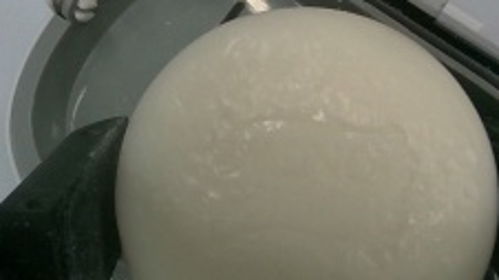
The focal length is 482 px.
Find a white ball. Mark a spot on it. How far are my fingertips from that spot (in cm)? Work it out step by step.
Where the fingertips would meet: pixel (295, 151), depth ≈ 11.2 cm
White ball: pixel (305, 190), depth ≈ 7.1 cm
Forward = object depth - fingertip depth = 7.1 - 11.2 = -4.1 cm
Right of the fingertips ≈ -0.2 cm
Down from the fingertips ≈ 0.4 cm
Distance = √(forward² + right² + down²) = √((-4.1)² + (-0.2)² + 0.4²) = 4.1 cm
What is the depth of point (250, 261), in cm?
7.1
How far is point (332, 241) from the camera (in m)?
0.070
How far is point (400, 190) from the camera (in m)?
0.071
